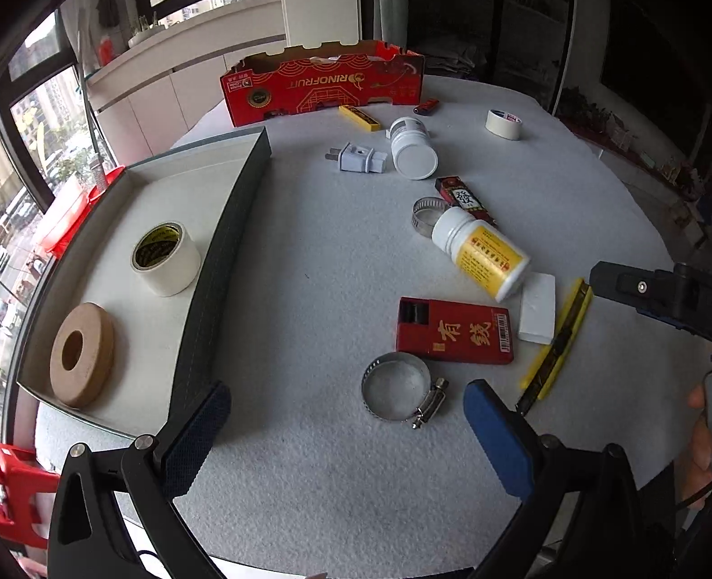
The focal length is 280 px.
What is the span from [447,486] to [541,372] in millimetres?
84

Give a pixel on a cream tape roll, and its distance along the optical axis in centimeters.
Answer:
(166, 259), 14.5 centimeters

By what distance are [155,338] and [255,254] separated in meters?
0.094

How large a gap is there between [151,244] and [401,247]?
0.185m

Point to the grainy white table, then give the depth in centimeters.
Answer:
[308,275], 17.8 centimeters

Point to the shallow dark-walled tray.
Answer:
(227, 247)

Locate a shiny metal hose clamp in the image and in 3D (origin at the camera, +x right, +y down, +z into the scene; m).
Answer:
(396,387), at (0.021, 0.050, 0.137)

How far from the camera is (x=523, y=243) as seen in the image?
19.4cm

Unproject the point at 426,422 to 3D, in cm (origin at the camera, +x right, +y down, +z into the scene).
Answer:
(3.6, 6.6, 12.5)

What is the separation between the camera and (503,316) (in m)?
0.147

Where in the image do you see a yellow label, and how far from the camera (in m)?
(482, 252), 0.148 m

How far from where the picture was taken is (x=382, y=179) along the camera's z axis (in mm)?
237

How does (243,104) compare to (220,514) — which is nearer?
(220,514)

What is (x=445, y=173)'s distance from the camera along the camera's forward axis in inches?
9.62

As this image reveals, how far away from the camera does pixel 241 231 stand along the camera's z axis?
195 millimetres

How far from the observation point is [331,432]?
4.89 inches

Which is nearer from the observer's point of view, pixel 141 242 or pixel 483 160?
pixel 141 242

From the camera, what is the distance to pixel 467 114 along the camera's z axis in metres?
0.351

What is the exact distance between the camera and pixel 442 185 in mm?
216

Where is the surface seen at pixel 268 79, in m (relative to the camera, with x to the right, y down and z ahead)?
(-0.116, -0.291, 0.287)

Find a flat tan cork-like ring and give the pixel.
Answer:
[83,353]

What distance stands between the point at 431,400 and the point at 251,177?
0.701ft
